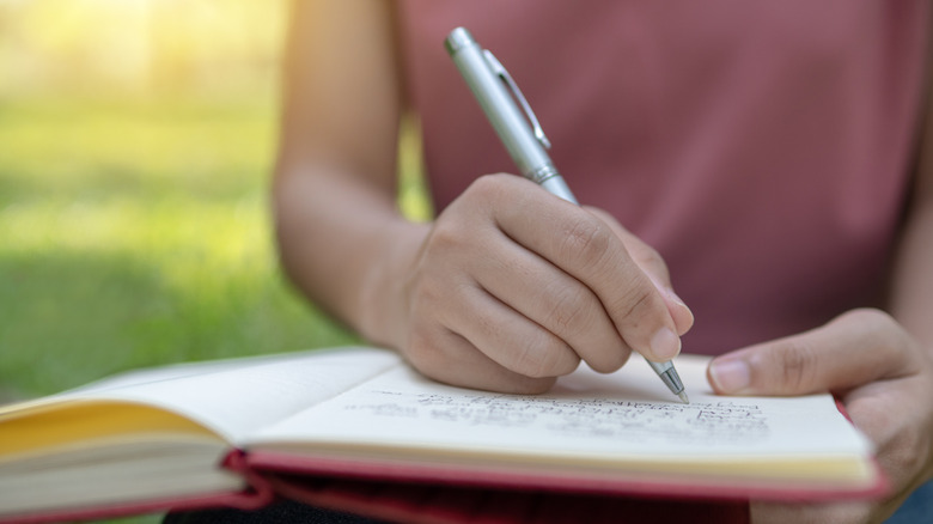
- Need to know if the point at column 358, row 115 is further from the camera than the pen clip at pixel column 518, row 96.
- Yes
- How big is the depth gap between the point at column 922, row 128 and the point at column 609, row 337?
- 4.8 inches more distance.
- Compute the depth of the pen at pixel column 519, row 135 in camera coordinates.
- Looks like 15.3 inches.
- What's the 3D distance the pen clip at pixel column 518, row 96 to the pen at pixel column 519, row 135?
- Straight line: 0.6 inches.
- The point at column 581, row 355 — depth?
- About 13.7 inches from the camera.
